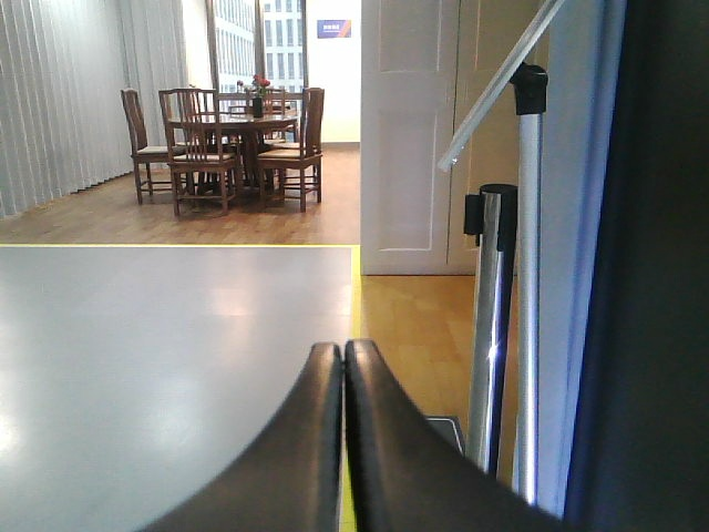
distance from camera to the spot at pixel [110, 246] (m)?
That's 3.504 m.
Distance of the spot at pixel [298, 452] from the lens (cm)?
Somewhere near 7.4 cm.
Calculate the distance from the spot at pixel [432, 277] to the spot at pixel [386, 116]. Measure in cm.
That's roughly 84.7 cm.
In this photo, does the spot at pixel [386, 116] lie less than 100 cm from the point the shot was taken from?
Nope
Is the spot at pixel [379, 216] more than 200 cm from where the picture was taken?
Yep
